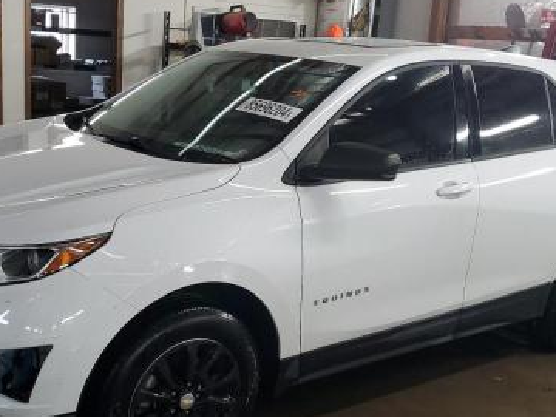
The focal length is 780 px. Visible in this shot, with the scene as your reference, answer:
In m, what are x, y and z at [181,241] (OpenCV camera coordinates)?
(-0.30, 0.10, 2.44)

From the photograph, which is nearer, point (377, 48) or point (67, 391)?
point (67, 391)

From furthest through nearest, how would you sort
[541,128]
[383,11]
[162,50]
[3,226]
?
[383,11], [162,50], [541,128], [3,226]

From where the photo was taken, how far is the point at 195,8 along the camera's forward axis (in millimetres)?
8617

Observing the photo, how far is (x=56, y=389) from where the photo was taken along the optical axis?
2252 millimetres

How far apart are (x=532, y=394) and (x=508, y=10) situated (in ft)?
17.6

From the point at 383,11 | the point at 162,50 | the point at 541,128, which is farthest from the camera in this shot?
the point at 383,11

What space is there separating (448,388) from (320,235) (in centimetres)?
141

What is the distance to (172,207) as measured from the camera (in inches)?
97.0

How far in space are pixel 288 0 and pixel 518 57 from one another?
19.6 ft

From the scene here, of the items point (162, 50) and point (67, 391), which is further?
point (162, 50)

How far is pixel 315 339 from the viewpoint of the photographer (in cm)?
291

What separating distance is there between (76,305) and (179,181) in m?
0.55

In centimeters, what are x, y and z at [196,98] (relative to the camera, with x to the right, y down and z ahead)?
(-34, -45, 325)

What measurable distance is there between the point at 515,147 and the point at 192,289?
5.90 feet

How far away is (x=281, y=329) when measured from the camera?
2782 millimetres

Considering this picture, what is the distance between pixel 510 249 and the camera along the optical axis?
359 cm

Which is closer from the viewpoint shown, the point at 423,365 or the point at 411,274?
the point at 411,274

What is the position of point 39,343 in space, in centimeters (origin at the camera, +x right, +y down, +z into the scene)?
(-68, 39, 220)

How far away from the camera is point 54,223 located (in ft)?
7.45

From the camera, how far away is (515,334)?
4.53 meters

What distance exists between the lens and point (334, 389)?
363 centimetres

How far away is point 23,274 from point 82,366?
1.06 feet
